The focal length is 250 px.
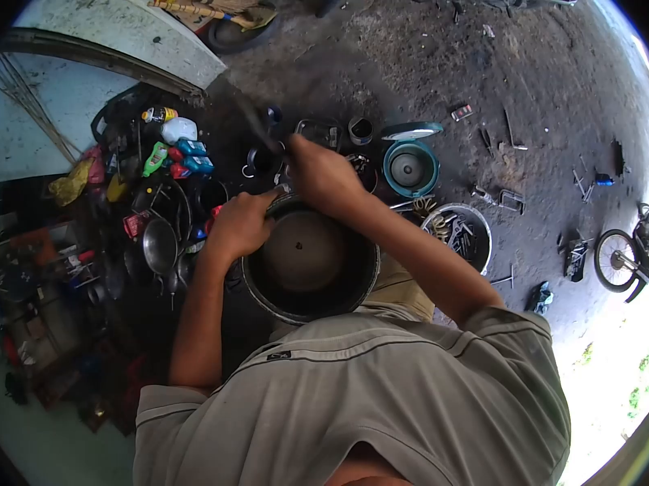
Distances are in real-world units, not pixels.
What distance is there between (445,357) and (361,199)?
0.226 metres

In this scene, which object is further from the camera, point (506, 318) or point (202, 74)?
point (202, 74)

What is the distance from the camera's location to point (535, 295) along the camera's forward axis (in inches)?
48.90

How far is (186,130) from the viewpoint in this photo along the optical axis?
123.5 centimetres

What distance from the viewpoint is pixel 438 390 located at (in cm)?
17.7

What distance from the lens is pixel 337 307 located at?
0.472 meters

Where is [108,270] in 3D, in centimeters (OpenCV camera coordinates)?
(-180.6, 21.5, 149.3)

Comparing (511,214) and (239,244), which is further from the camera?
(511,214)

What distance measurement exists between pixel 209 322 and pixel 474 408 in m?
0.358

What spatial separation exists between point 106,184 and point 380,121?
197.2 centimetres

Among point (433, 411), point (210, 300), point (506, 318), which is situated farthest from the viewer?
point (210, 300)

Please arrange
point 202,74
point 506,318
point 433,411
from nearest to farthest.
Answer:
point 433,411, point 506,318, point 202,74

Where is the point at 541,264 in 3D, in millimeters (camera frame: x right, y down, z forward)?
(1488, 132, 1220)

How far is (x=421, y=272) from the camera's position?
1.116ft

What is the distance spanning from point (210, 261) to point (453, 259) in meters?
0.346

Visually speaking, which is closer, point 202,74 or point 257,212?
point 257,212

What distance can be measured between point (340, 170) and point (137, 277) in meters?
1.934

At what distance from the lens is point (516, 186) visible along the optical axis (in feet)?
3.826

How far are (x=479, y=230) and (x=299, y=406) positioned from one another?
1.375 m

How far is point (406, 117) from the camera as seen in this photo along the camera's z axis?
3.899 feet

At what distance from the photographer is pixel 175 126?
3.703ft

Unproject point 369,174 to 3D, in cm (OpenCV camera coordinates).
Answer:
(22.9, -35.2, 123.0)

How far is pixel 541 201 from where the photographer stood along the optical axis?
44.57 inches
